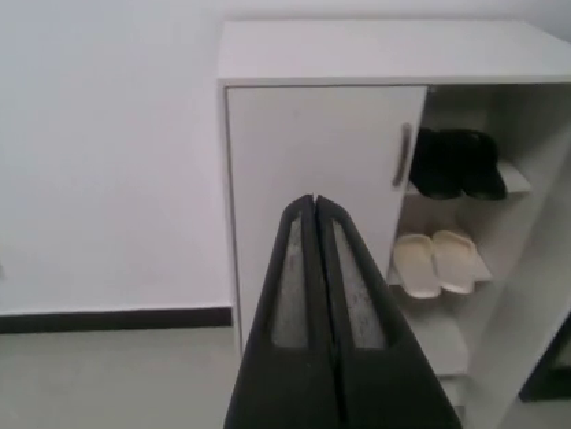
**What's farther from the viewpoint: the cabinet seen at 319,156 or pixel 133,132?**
pixel 133,132

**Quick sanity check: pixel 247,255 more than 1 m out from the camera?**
no

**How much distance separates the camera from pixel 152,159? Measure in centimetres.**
roughly 73.4 cm

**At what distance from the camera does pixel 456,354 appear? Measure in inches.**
roughly 31.8 in

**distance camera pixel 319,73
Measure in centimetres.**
roughly 44.2 cm

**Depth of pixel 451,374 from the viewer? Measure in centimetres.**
roughly 78.3 cm

